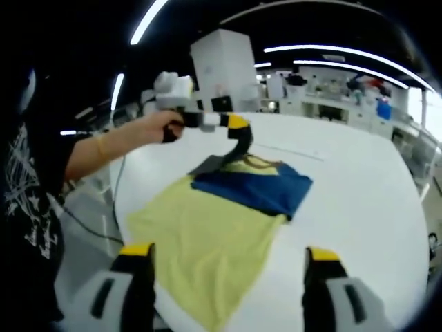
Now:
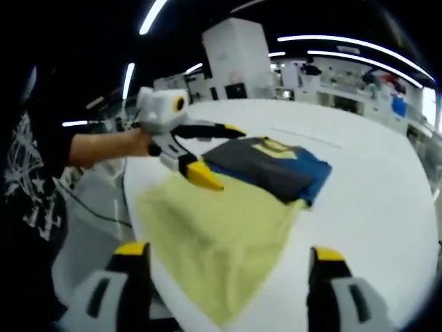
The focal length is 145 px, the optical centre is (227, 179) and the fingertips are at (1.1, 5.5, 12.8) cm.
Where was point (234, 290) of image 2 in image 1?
[222, 298]
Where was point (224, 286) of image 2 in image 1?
[213, 293]
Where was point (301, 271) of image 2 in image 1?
[284, 280]
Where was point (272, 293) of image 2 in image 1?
[257, 301]
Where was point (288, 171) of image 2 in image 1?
[270, 187]
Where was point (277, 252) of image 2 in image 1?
[260, 264]
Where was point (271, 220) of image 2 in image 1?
[254, 234]
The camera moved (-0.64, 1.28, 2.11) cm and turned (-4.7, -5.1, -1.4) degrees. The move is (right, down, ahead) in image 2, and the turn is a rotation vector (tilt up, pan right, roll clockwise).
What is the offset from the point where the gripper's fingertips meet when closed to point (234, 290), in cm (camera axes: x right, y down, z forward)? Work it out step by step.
Match in image 1: (222, 298)
Lens distortion: too large to triangulate
Depth ≈ 15.1 cm
Right of the camera ≈ 1.0 cm
Down from the camera ≈ 14.8 cm
Offset = (right, down, depth) - fingertips = (1.0, 14.8, 15.1) - (1.1, 5.5, 12.8) = (-0.1, 9.3, 2.3) cm
Would closing now pinch that exact spot? no
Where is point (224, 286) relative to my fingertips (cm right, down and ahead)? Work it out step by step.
Match in image 1: (213, 293)
Lens distortion: too large to triangulate
Depth ≈ 15.9 cm
Right of the camera ≈ -0.3 cm
Down from the camera ≈ 14.5 cm
Offset = (right, down, depth) - fingertips = (-0.3, 14.5, 15.9) - (1.1, 5.5, 12.8) = (-1.4, 9.0, 3.1) cm
Would closing now pinch that exact spot? no
